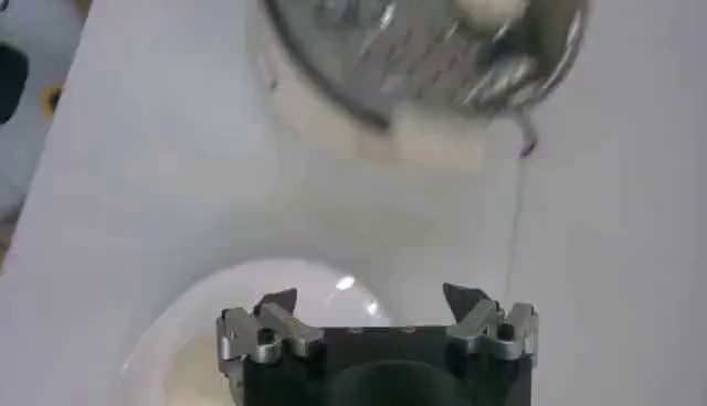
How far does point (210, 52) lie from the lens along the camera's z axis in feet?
1.336

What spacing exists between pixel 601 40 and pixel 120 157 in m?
0.647

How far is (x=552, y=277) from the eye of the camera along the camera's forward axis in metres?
0.517

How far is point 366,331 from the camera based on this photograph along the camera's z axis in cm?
13.2

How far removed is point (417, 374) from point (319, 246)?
0.331m

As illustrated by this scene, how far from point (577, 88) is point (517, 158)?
130 millimetres

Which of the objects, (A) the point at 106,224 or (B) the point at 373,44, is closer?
(B) the point at 373,44

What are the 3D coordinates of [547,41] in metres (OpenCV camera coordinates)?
(0.179, -0.156, 0.333)

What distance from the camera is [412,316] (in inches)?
18.62

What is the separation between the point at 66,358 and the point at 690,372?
2.437 ft

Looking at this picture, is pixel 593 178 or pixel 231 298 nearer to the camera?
pixel 231 298

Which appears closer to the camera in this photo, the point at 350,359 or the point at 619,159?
the point at 350,359

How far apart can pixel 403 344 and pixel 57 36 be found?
1018 mm

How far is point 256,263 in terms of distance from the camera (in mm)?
388

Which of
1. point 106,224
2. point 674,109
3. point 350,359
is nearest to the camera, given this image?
point 350,359

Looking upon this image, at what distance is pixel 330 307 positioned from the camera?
0.426 meters

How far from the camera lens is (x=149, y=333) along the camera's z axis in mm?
344

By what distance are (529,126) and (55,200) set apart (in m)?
0.623

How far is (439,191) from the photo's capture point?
50.5 cm

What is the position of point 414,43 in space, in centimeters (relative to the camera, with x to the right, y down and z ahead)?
(5.4, -15.3, 33.3)

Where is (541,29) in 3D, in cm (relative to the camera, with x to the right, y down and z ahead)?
(17.8, -17.1, 34.1)

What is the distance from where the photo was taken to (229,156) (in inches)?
15.94

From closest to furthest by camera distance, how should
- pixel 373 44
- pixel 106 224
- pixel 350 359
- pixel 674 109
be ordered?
pixel 350 359
pixel 373 44
pixel 106 224
pixel 674 109
